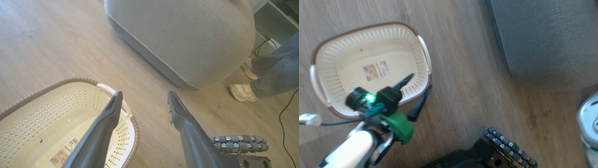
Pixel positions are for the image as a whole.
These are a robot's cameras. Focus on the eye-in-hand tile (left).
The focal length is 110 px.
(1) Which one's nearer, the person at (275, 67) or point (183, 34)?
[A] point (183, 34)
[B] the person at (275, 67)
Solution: A
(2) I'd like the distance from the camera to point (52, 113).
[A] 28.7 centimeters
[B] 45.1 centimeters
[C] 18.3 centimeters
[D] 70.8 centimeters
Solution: A
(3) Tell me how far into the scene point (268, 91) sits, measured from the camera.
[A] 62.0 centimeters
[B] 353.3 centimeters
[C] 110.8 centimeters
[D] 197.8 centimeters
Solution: A
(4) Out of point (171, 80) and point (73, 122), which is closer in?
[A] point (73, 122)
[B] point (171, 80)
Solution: A
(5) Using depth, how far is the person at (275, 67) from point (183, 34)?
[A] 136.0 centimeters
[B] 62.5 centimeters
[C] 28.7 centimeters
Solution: B
